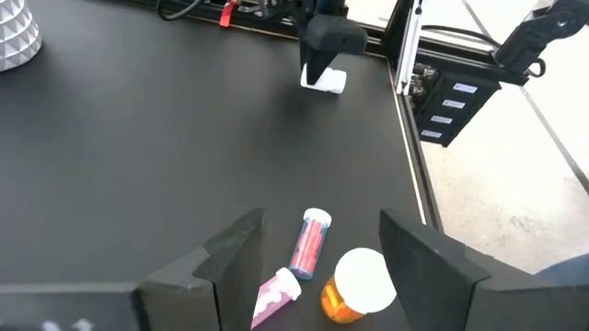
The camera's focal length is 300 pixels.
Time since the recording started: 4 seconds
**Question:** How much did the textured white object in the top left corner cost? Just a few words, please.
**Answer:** Can't tell from the photo.

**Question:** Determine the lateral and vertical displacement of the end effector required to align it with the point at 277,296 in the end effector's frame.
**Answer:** 2.6 centimeters left and 12.3 centimeters down

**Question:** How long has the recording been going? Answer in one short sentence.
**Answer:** The recording has been going for 4 seconds.

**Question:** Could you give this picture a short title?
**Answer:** Gripper Above Small Containers

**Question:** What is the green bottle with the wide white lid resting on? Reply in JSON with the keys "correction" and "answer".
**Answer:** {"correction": "The bottle with the wide white lid is orange, not green.", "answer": "a dark tabletop"}

